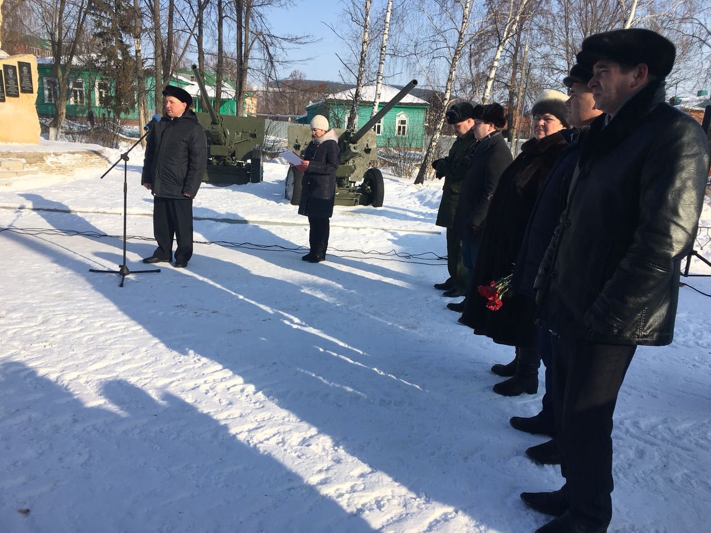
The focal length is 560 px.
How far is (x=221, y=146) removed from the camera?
12.6m

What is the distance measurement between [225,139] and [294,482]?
1147 cm

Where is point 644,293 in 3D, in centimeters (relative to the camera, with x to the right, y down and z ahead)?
(83, 8, 159)

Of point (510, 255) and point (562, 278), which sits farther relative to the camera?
point (510, 255)

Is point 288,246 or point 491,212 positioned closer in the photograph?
point 491,212

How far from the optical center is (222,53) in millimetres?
21672

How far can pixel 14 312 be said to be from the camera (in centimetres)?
390

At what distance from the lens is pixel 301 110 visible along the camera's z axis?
4875 cm

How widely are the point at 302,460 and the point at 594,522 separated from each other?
116cm

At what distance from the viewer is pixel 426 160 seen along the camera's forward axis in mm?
15883

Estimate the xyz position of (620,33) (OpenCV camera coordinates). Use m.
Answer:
(0.81, -0.72, 1.71)

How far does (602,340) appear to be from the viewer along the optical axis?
1.74 metres

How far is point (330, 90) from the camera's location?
76.5ft

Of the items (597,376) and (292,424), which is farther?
(292,424)

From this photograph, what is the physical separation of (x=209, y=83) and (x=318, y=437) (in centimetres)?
2643

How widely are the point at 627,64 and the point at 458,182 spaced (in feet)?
10.9

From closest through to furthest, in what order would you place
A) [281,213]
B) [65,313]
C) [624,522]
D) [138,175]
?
[624,522], [65,313], [281,213], [138,175]

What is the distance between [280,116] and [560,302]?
40.8 metres

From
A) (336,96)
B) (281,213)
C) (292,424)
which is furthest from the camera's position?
(336,96)

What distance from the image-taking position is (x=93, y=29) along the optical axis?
24359 millimetres

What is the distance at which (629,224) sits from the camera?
5.50ft

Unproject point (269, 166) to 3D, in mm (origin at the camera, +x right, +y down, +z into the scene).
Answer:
(-2303, -2691, 14898)

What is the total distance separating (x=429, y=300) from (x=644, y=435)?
96.4 inches
